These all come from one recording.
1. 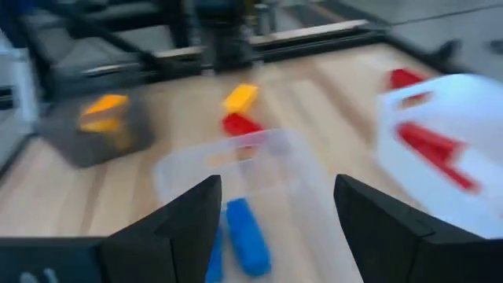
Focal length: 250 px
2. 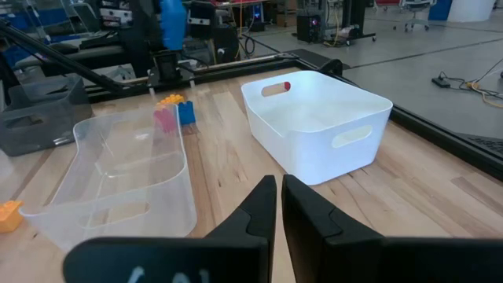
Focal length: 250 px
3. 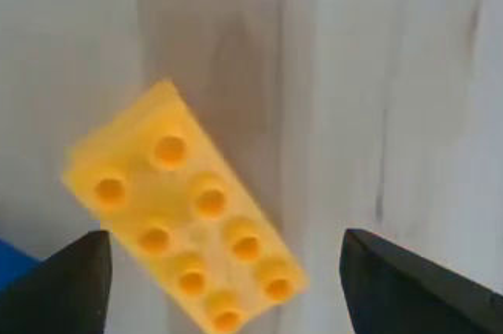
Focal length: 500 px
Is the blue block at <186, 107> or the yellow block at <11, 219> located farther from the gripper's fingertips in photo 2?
The blue block.
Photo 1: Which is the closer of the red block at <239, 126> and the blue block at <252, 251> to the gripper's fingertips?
The blue block.
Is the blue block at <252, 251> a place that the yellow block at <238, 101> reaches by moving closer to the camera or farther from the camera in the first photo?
Closer.
